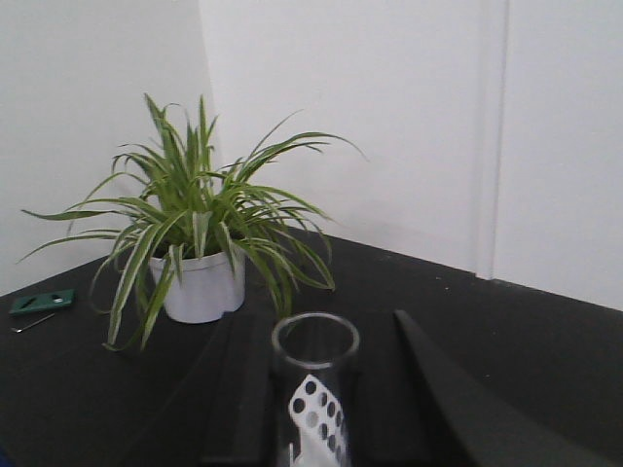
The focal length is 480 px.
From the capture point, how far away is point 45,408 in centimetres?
63.4

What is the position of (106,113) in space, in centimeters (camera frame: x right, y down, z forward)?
(-43.6, -22.4, 102.9)

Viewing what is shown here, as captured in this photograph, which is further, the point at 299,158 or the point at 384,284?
the point at 299,158

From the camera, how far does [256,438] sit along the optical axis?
7.3cm

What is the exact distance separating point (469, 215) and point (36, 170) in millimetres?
832

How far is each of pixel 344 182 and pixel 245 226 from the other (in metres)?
0.359

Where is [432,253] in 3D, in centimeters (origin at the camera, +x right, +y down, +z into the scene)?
(24.2, 7.0, 96.3)

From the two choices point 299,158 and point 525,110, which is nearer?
point 525,110

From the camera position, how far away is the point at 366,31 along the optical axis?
90.1 cm

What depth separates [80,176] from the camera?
101.1 cm

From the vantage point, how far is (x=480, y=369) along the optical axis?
661 millimetres

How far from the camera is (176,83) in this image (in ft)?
3.762

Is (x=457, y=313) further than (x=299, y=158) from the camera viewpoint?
No

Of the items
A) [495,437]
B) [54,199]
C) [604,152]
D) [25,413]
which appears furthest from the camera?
[54,199]

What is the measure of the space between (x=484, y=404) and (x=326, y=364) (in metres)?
0.028

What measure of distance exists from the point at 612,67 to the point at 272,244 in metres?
0.550

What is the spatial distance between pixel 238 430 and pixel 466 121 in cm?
83.4

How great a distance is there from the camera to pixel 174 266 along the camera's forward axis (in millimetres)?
664

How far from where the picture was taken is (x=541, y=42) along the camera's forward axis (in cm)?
72.7

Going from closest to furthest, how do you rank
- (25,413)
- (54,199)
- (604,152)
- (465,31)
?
(25,413) → (604,152) → (465,31) → (54,199)

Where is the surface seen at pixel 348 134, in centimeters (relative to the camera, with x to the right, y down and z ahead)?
(7.7, -17.4, 99.9)

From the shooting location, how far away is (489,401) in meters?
0.078

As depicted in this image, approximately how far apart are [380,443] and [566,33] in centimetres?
78.6
